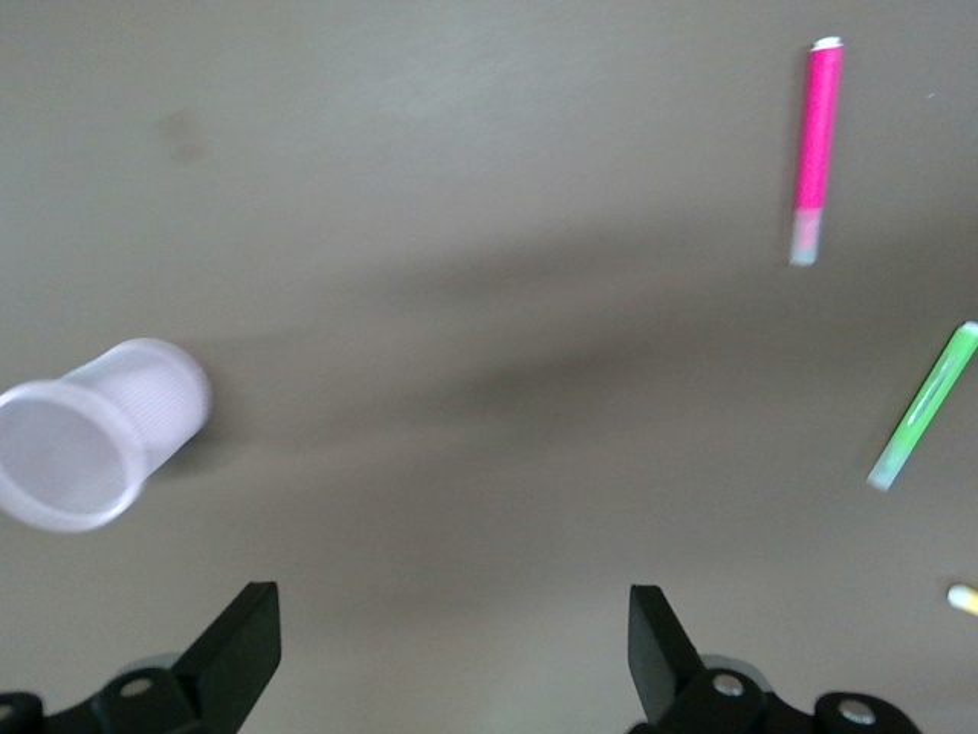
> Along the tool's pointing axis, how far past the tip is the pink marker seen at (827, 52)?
Roughly 7.6 inches.
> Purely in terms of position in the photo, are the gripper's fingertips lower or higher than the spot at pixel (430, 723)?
Higher.
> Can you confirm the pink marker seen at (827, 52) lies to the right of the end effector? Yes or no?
Yes.
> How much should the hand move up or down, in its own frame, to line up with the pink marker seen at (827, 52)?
9.0 inches up.
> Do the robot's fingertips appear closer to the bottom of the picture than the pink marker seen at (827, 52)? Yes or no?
Yes.
